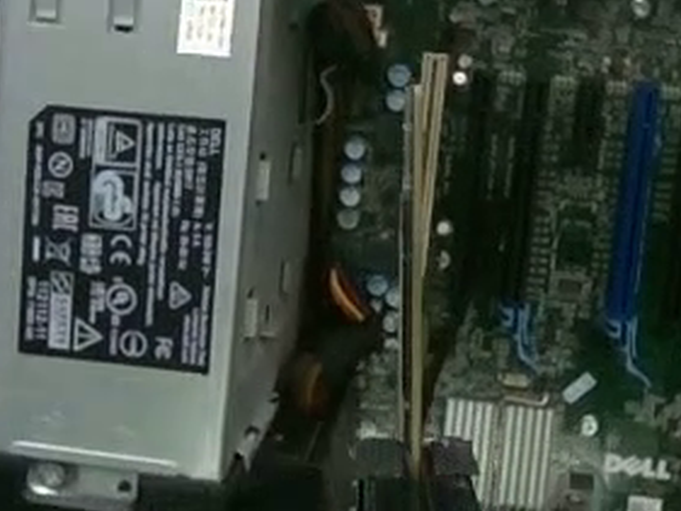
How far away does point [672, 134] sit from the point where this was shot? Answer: 36.2 centimeters
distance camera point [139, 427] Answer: 24.9 centimeters
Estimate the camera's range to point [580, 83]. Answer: 36.0 centimeters
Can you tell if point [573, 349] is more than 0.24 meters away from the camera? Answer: Yep
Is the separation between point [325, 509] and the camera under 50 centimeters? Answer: Yep
